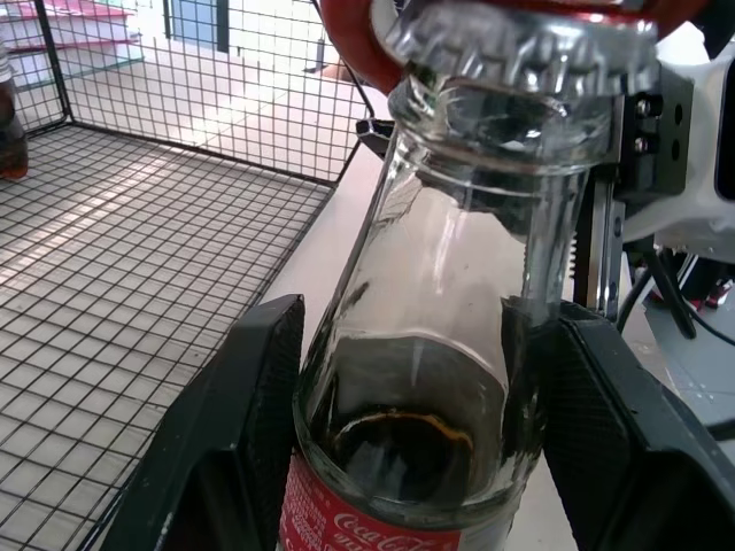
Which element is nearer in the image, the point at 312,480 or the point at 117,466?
the point at 312,480

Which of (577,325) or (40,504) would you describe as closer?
(577,325)

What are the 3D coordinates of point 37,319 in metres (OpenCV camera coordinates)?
(-0.167, 0.022, 0.228)

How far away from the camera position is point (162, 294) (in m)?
0.256

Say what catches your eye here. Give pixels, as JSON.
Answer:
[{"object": "crown cap", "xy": [517, 47]}]

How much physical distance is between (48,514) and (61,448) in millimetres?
27

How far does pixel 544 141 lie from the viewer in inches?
2.61

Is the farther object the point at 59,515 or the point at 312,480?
the point at 59,515

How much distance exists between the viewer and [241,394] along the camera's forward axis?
2.55 inches

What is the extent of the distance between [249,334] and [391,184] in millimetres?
36

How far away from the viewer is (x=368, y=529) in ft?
0.252

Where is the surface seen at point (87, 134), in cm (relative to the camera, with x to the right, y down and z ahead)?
(-25.4, -12.9, 41.0)

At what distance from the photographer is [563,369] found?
0.076m

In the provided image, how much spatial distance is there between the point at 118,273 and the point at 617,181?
0.257 meters

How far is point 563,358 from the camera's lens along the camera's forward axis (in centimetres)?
7.6

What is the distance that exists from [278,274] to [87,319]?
0.106 m

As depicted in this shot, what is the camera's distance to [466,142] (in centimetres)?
6.9

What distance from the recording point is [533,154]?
6.8 centimetres
